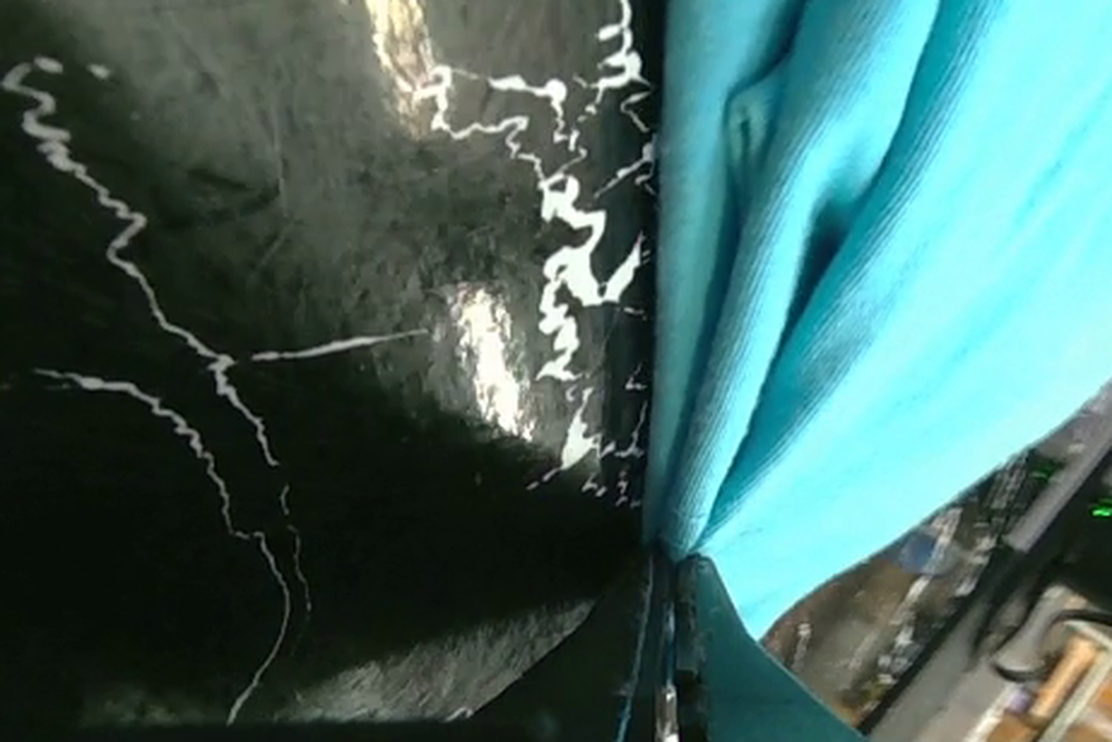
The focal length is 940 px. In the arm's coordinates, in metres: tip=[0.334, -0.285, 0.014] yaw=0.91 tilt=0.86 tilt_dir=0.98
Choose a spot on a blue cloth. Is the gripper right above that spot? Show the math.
Blue cloth: at (971, 90)
Where the gripper would land: (650, 554)
Offset right in the picture ≈ 0.031 m
Offset up in the picture ≈ 0.074 m
Picture right, in the arm's axes = (cos(yaw), sin(yaw)) = (cos(0.91), sin(0.91)) = (0.614, 0.790)
Picture up, in the arm's axes = (-sin(yaw), cos(yaw)) = (-0.790, 0.614)
Move = offset right × picture right + offset up × picture up = 0.031 × (0.614, 0.790) + 0.074 × (-0.790, 0.614) = (-0.039, 0.070) m
Goal = tip + move = (0.334, -0.285) + (-0.039, 0.070) = (0.295, -0.215) m
Length of the move = √((-0.039)² + 0.070²) = 0.080 m
Lined up (within 0.02 m)? 0.080 ≥ 0.02, so no
